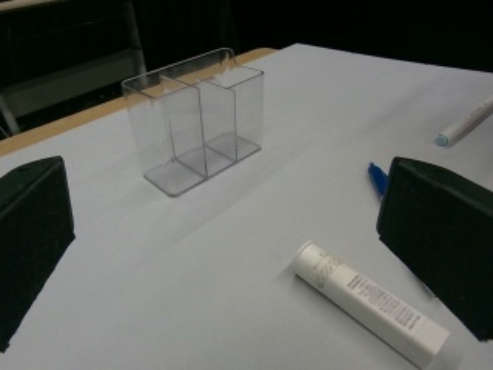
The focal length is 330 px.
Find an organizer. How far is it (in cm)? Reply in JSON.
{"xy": [193, 100], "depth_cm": 28.1}
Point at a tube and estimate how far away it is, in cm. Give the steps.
Position in the image: (393, 319)
Edge pixels: (356, 320), (378, 286)
Size in pixels = sqrt((378 - 356)^2 + (320 - 286)^2) = 40 px
Actual size: about 2.4 cm
Distance = focal length * actual size / size in pixels = 330 * 2.4 / 40 = 19.8 cm
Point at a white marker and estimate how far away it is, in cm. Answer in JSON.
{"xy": [466, 124], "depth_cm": 36.0}
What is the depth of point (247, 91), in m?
0.309
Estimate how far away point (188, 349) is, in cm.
20.1
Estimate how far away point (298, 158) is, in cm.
35.8
